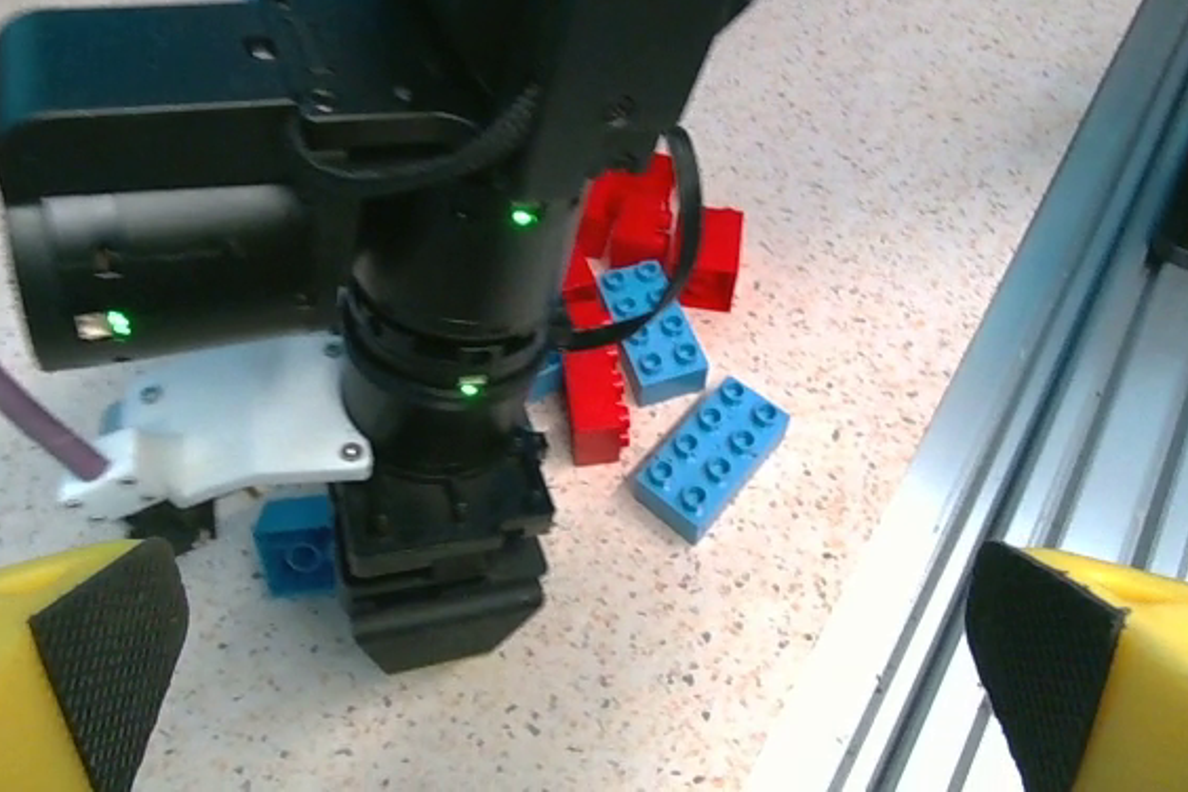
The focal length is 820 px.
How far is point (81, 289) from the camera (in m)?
0.149
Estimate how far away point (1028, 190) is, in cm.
43.4
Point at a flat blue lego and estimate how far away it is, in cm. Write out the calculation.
Position in the image: (710, 453)
Opposite edges: (657, 516), (761, 395)
Size in the image = sqrt((761 - 657)**2 + (516 - 395)**2) = 160 px
Actual size ~ 6.8 cm
Depth = focal length * actual size / size in the image = 820 * 6.8 / 160 = 34.9 cm
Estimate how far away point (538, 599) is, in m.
0.258
